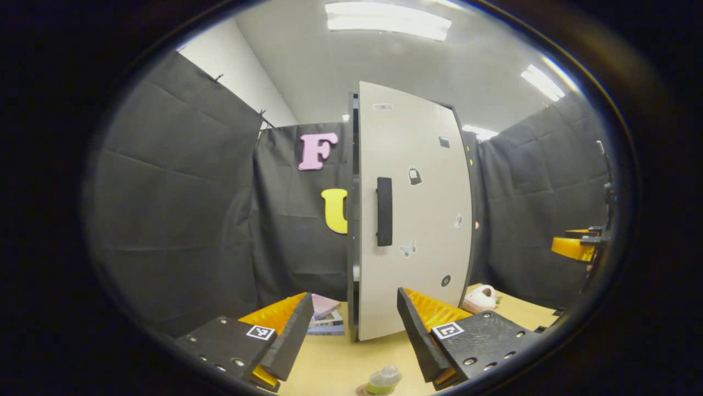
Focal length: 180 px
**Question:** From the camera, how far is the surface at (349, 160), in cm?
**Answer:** roughly 49.8 cm

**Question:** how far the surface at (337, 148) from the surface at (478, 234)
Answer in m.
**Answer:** roughly 1.286 m

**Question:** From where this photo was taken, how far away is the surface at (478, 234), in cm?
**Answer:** roughly 102.4 cm

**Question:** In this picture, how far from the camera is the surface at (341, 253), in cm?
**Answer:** roughly 101.1 cm

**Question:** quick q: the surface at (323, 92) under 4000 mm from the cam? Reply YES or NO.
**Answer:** YES

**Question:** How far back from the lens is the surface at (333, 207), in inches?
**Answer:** roughly 43.6 in

